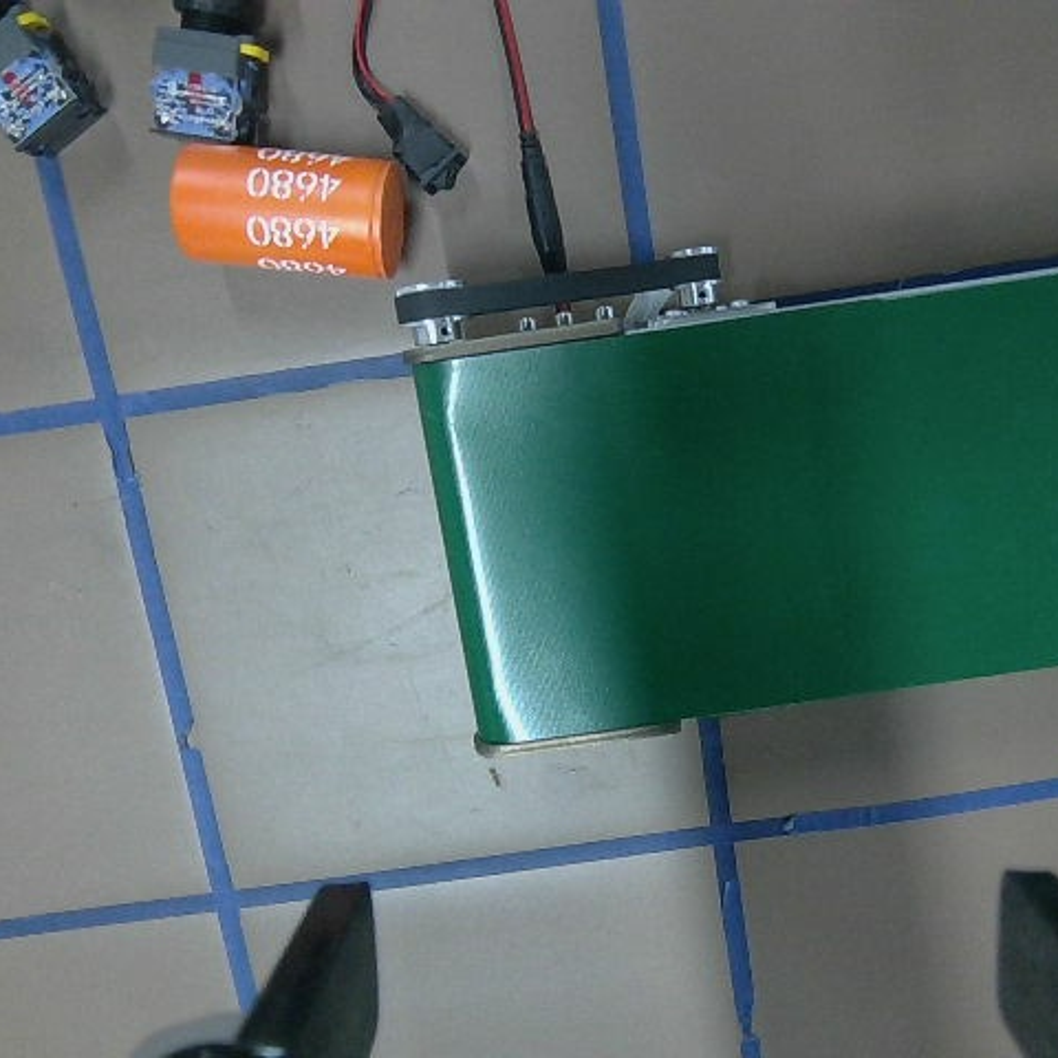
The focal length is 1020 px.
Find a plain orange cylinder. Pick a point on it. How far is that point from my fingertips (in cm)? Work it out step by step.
Where the fingertips would meet: pixel (678, 899), depth ≈ 16.0 cm
Plain orange cylinder: pixel (263, 208), depth ≈ 38.6 cm
Ahead = object depth − fingertip depth = 38.6 − 16.0 = 22.6 cm
Right of the fingertips ≈ -13.9 cm
Down from the fingertips ≈ -18.0 cm
Straight-line distance = √(ahead² + right² + down²) = √(22.6² + (-13.9)² + (-18.0)²) = 32.1 cm
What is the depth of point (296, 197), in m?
0.385
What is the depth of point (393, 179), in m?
0.397
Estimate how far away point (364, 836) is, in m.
0.485
